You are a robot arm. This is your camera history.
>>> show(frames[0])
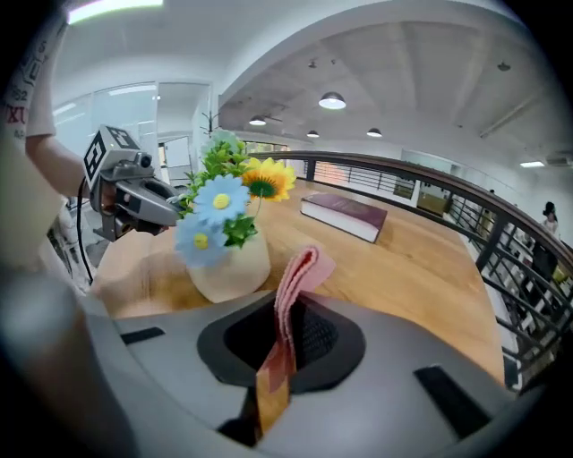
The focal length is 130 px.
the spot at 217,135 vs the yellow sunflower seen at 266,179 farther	yellow sunflower seen at 266,179
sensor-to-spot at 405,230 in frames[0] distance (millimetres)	359
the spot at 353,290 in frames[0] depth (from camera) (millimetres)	178
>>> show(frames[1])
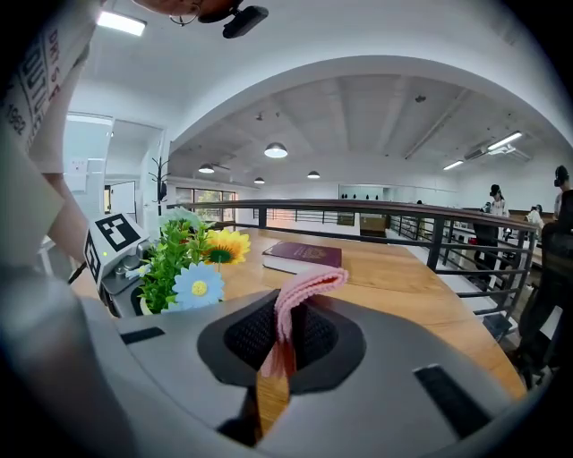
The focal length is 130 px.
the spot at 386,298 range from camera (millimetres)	243
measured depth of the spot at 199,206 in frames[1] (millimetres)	1578
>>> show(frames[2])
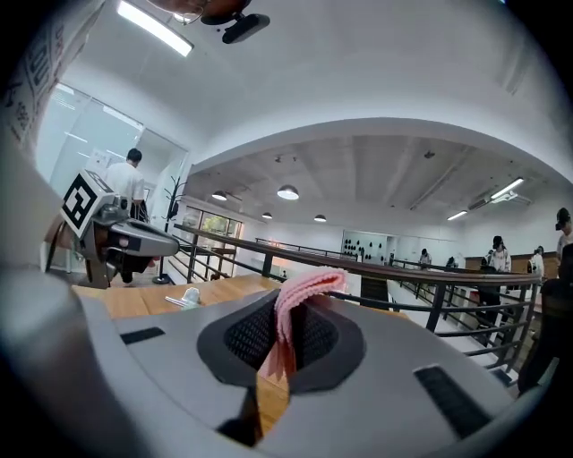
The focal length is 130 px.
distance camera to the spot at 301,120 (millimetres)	1190
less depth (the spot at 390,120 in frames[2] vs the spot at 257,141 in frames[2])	spot at 390,120 in frames[2]
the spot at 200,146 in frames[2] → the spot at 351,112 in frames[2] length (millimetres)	2688
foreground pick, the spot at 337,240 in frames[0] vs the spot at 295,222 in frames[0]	spot at 337,240 in frames[0]
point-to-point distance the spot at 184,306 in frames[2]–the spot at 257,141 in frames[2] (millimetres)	1701
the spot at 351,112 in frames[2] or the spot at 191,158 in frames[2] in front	spot at 351,112 in frames[2]
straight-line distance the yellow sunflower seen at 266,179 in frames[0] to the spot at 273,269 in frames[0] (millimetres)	138
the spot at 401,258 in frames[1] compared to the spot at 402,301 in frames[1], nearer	spot at 402,301 in frames[1]
